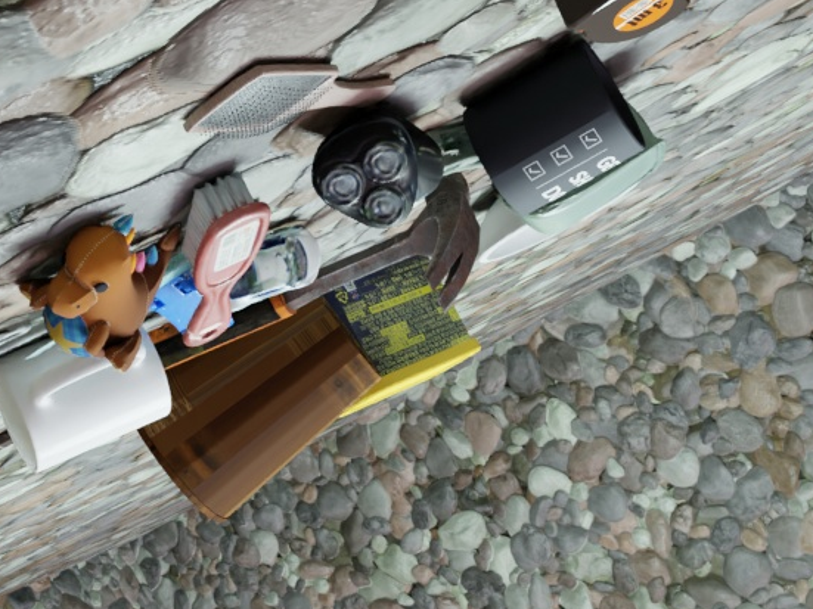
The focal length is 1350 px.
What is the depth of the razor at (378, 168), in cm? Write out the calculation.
Edges: (332, 208), (416, 126)
Real size across the view ≈ 6.2 cm
Size in pixels = √((416 − 332)² + (208 − 126)²) = 117 px
Distance from the camera = focal length × real size ÷ size in pixels = 1350 × 6.2 ÷ 117 = 71.5 cm
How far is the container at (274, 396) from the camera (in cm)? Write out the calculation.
Edges: (164, 471), (337, 317)
Real size across the view ≈ 18.1 cm
Size in pixels = √((337 − 164)² + (471 − 317)²) = 232 px
Distance from the camera = focal length × real size ÷ size in pixels = 1350 × 18.1 ÷ 232 = 105.3 cm
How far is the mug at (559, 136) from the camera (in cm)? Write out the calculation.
Edges: (483, 168), (617, 84)
Real size across the view ≈ 9.2 cm
Size in pixels = √((617 − 483)² + (168 − 84)²) = 158 px
Distance from the camera = focal length × real size ÷ size in pixels = 1350 × 9.2 ÷ 158 = 78.6 cm
